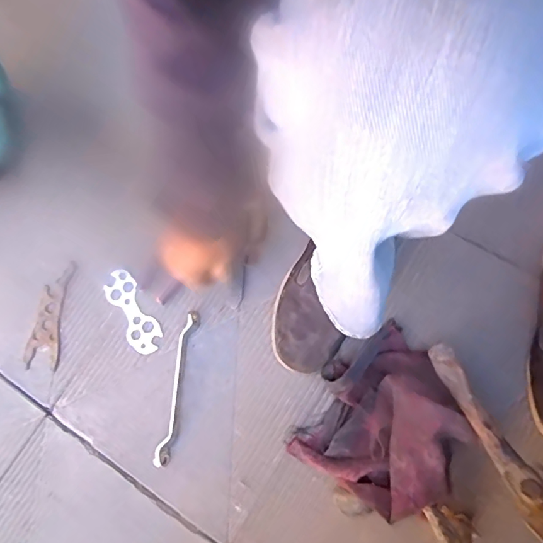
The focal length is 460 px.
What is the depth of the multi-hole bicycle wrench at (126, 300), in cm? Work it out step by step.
Opposite edges: (112, 271), (154, 353)
Real span across the line of sight ~ 12.6 cm
Span in the image = sqrt((154 - 112)**2 + (353 - 271)**2) = 92 px
Depth = focal length * real span / span in the image = 460 * 12.6 / 92 = 63.0 cm
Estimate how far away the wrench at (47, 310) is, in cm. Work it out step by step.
Opposite edges: (74, 260), (52, 371)
Real span across the line of sight ~ 15.8 cm
Span in the image = sqrt((74 - 52)**2 + (371 - 260)**2) = 113 px
Depth = focal length * real span / span in the image = 460 * 15.8 / 113 = 64.3 cm
